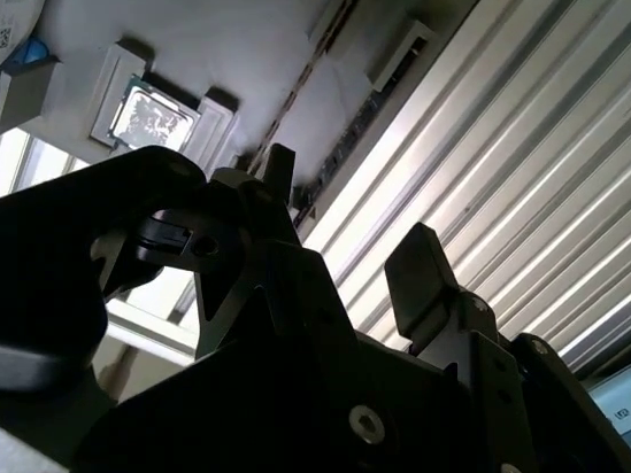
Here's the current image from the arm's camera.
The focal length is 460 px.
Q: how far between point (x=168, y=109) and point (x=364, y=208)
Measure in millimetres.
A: ~123 mm
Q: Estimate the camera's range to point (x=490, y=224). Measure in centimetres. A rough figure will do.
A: It's about 28 cm away.
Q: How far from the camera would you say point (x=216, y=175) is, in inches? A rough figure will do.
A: The camera is 5 in from point (x=216, y=175).
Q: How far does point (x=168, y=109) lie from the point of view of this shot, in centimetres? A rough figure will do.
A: That's 23 cm.
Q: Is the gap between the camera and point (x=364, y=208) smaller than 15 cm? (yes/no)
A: No.
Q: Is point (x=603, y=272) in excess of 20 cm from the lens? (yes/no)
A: Yes.
